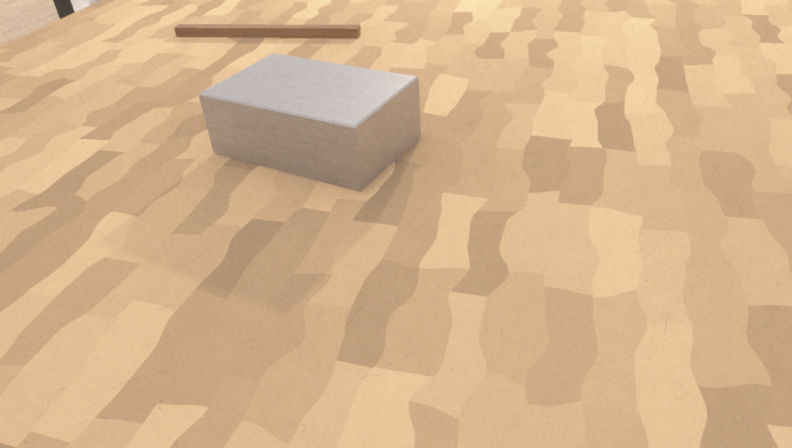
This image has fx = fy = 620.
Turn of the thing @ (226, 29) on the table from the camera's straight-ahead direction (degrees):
77
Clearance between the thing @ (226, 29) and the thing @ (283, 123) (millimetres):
114
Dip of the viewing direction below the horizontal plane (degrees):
36
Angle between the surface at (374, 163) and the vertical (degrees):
0
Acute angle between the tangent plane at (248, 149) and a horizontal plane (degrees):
90
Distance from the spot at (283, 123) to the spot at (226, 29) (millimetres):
215
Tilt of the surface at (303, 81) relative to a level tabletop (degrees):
0
